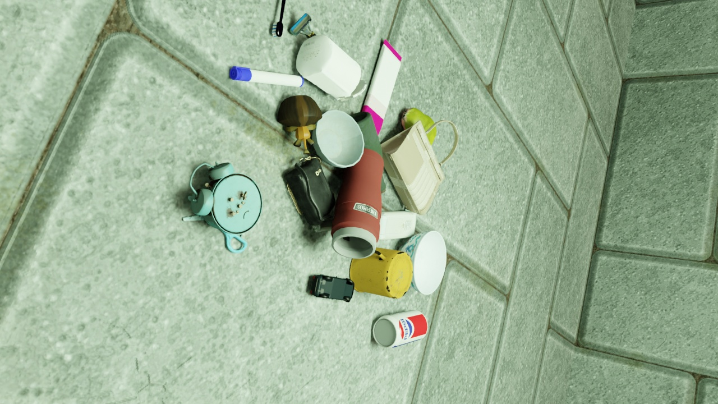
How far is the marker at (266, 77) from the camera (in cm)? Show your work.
Opposite edges: (228, 72), (304, 81)
True size across the view ≈ 12.1 cm
Size in pixels = √((304 − 228)² + (81 − 72)²) = 77 px
Focal length ≈ 510 px
Distance from the camera = focal length × true size / size in pixels = 510 × 12.1 / 77 = 80.1 cm
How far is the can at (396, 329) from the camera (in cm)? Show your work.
Opposite edges: (372, 334), (427, 323)
True size across the view ≈ 12.7 cm
Size in pixels = √((427 − 372)² + (334 − 323)²) = 56 px
Distance from the camera = focal length × true size / size in pixels = 510 × 12.7 / 56 = 115.7 cm
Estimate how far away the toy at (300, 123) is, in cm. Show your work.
Opposite edges: (304, 95), (304, 152)
True size across the view ≈ 9.6 cm
Size in pixels = 152 − 95 = 57 px
Distance from the camera = focal length × true size / size in pixels = 510 × 9.6 / 57 = 85.9 cm
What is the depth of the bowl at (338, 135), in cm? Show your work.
Opposite edges: (338, 110), (338, 168)
True size across the view ≈ 10.5 cm
Size in pixels = 168 − 110 = 58 px
Distance from the camera = focal length × true size / size in pixels = 510 × 10.5 / 58 = 92.3 cm
